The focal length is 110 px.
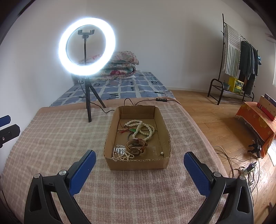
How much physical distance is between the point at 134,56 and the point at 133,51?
0.471 m

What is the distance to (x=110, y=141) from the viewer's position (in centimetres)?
31.1

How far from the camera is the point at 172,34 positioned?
3.906 feet

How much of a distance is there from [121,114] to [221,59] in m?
2.266

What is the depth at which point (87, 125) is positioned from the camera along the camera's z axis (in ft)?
1.409

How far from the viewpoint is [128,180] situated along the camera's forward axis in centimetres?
24.5

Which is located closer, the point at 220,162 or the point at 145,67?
the point at 220,162

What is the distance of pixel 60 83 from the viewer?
0.785 m

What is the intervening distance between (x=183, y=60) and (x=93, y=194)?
192.2cm

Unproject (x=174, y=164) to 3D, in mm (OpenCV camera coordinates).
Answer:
(104, 130, 281)

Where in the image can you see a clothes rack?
(238, 56)

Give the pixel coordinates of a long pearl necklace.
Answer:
[141, 128]

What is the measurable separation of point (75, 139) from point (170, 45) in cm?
173.0

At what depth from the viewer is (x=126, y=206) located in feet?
0.605

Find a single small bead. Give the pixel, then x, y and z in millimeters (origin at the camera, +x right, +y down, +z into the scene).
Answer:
(162,153), at (69, 99, 301)

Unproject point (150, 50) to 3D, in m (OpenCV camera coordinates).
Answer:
(0.173, -1.057, 1.355)

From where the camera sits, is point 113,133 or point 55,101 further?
point 55,101

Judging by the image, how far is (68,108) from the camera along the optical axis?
55.4cm

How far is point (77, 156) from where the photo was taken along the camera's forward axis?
0.961 ft

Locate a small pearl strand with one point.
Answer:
(121, 156)

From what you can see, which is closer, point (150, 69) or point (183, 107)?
point (183, 107)

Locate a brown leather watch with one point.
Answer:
(136,146)

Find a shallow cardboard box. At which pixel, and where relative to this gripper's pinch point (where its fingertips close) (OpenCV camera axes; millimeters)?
(110, 136), offset (-89, 13, 188)
